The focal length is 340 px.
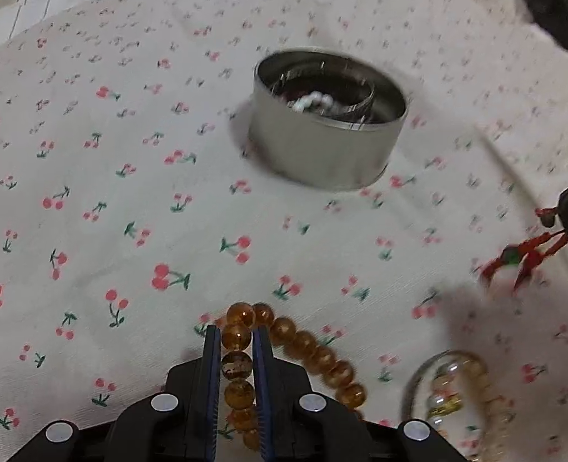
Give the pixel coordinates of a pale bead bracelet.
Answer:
(492, 422)

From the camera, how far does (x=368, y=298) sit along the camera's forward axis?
0.159 metres

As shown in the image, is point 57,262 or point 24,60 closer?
point 57,262

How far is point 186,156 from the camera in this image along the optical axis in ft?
0.640

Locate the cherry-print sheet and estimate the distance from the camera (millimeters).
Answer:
(12, 249), 143 millimeters

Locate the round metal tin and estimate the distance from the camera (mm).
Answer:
(323, 155), 185 mm

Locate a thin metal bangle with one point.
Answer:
(417, 383)

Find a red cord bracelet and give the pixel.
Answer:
[523,261]

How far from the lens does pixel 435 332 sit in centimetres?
15.7

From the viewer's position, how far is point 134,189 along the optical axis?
6.87 inches

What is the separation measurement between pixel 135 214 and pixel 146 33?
0.225m

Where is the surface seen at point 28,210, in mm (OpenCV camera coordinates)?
(-143, -14, 154)

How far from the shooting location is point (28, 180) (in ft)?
0.531

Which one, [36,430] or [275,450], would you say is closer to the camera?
[275,450]

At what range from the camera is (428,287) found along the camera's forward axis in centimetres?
16.8

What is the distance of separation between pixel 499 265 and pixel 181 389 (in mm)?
191

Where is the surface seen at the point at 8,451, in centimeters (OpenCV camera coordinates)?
(-12.2, 10.2, 9.3)

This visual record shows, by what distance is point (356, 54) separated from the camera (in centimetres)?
29.2

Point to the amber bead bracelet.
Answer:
(303, 343)

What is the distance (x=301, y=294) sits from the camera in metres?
0.156

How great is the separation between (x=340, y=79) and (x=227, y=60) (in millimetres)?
103

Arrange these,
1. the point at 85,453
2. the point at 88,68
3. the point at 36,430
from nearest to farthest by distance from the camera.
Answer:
1. the point at 85,453
2. the point at 36,430
3. the point at 88,68
